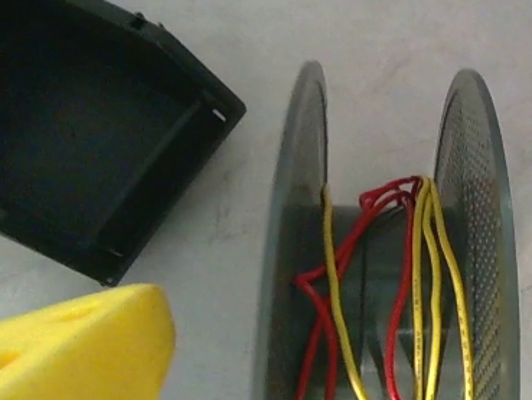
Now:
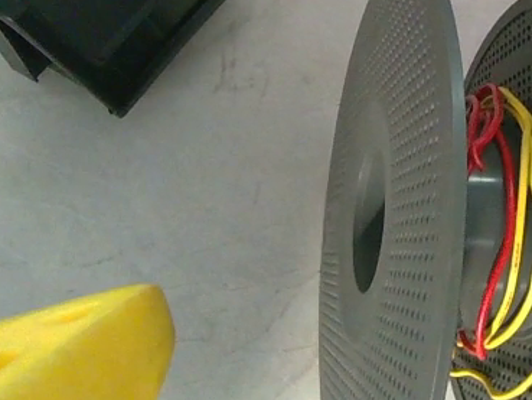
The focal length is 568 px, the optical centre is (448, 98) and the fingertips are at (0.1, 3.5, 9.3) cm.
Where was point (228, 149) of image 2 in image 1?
[222, 300]
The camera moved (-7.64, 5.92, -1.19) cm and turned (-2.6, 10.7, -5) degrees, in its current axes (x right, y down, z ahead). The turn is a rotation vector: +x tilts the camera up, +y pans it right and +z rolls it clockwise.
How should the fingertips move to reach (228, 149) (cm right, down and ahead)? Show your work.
Match in image 1: (222, 300)
Lens distortion: small
Corrected for the turn = (222, 300) rotated by (2.6, -10.7, 5) degrees = (74, 263)
Disparity in x = 74 - 228 = -154 px
Pixels from centre = 74 - 448 = -374 px
Depth = (focal length * move right - pixels from centre * move ahead) / disparity = (568 * (-7.64) - (-374) * (-1.19)) / (-154) = (-4339.52 - 445.06) / (-154) = -4784.58 / (-154) = 31.1 cm
Right of the camera = (x - centre x) * depth / focal length = (228 - 448) * 31.1 / 568 = -12.0 cm
Down from the camera = (y - centre y) * depth / focal length = (149 - 98) * 31.1 / 568 = 2.8 cm
Offset = (right, down, depth) - fingertips = (-12.0, 2.8, 31.1) - (0.1, 3.5, 9.3) = (-12.1, -0.7, 21.8) cm
Between the fingers? no
